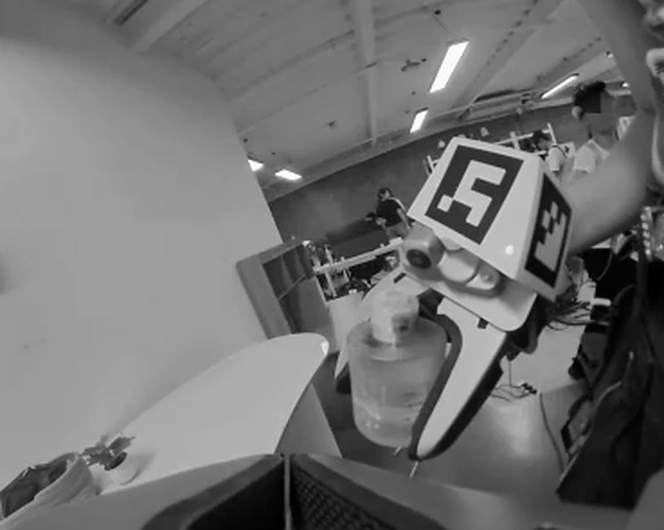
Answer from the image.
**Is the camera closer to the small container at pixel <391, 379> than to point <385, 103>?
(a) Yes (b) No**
a

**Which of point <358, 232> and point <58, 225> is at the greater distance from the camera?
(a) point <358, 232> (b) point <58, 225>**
a

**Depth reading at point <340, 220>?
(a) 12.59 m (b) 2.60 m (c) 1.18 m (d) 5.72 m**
d

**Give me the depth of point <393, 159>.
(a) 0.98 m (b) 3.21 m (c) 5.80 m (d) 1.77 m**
c

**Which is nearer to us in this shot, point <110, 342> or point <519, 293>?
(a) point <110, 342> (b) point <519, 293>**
b

